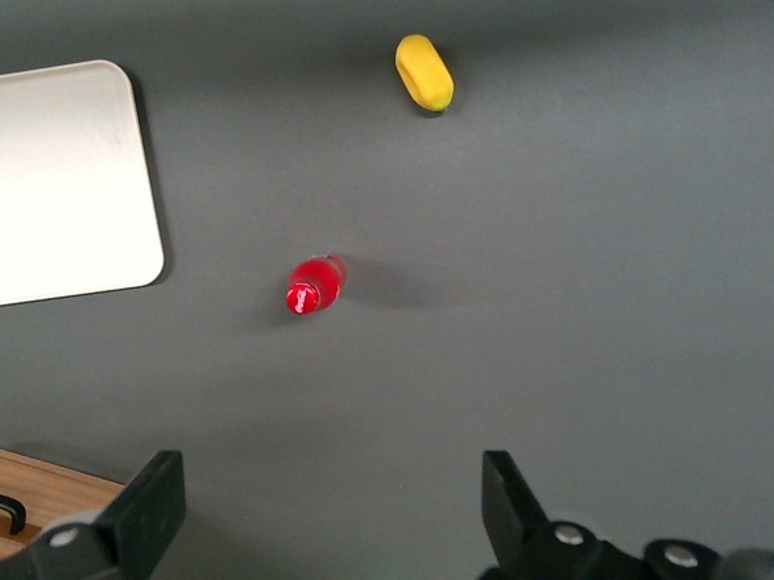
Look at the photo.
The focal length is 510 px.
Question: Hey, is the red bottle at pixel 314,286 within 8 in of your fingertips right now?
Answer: no

